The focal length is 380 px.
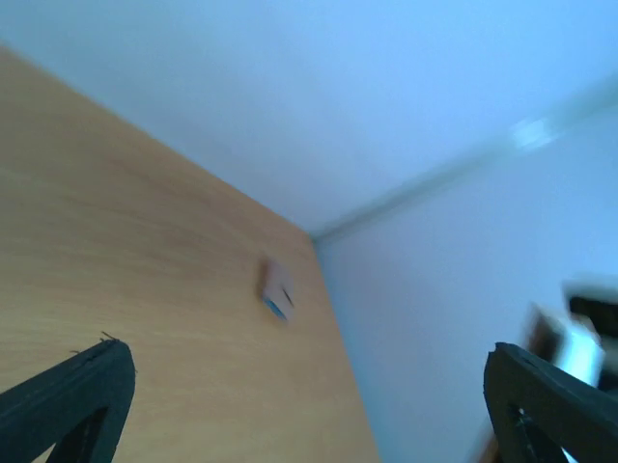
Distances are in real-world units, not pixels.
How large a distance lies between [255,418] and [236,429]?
0.04 m

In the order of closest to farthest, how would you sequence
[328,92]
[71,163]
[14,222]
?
[14,222], [71,163], [328,92]

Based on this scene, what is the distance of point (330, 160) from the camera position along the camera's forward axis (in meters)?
0.77

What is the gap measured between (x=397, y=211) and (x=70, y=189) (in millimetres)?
742

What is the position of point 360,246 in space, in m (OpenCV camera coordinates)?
(0.141, 0.046, 0.980)

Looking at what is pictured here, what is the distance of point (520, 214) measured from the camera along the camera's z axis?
83.2 cm

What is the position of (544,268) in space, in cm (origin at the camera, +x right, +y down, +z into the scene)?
(49.7, 8.3, 78.3)

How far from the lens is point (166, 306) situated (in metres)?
0.44

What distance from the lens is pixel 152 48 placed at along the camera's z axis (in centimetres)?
46.7

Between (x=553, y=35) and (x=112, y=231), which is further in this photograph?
(x=553, y=35)

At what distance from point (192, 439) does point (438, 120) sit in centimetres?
68.1

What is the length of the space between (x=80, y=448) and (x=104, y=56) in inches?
19.66

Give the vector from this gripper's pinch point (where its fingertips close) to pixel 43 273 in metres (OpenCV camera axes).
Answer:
(-0.231, 0.006, 0.234)

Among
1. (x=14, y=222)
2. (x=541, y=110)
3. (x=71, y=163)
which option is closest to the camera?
(x=14, y=222)

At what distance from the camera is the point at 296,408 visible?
58.6cm

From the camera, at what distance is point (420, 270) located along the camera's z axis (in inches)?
35.22

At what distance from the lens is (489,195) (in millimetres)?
873

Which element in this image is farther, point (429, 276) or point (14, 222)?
point (429, 276)

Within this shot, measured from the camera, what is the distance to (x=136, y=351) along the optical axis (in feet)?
1.24

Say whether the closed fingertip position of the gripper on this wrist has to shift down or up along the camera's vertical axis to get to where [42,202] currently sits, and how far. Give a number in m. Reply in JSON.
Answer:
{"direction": "up", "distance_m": 0.059}

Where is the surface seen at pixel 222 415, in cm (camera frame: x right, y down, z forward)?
(-9.8, 22.0, 44.2)

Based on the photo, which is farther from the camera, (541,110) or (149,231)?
(541,110)

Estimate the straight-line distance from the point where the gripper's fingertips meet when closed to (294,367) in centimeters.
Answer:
57.8

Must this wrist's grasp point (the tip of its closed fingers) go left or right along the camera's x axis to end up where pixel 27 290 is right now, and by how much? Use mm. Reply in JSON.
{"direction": "left", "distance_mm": 232}

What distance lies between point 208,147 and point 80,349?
400mm

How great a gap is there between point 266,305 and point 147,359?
0.28 metres

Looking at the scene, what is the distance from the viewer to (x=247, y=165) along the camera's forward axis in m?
0.71
